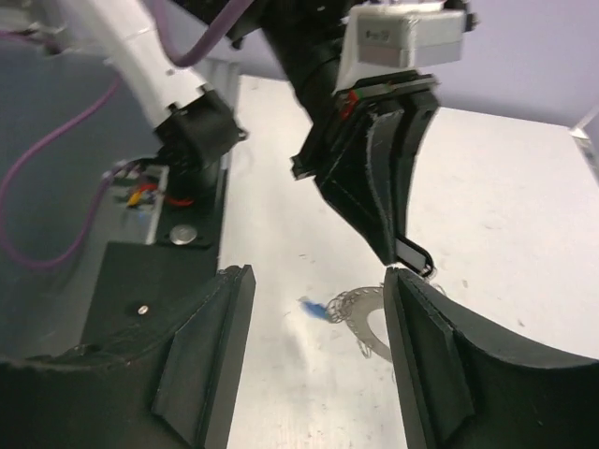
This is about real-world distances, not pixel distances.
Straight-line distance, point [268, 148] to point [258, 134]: 1.3 inches.
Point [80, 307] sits 18.2 inches from the camera.
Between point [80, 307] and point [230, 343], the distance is 16.1 inches.
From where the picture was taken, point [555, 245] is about 25.4 inches away.
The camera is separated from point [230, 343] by 4.8 inches.
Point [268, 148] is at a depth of 25.6 inches.
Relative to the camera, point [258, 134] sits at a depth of 26.1 inches.
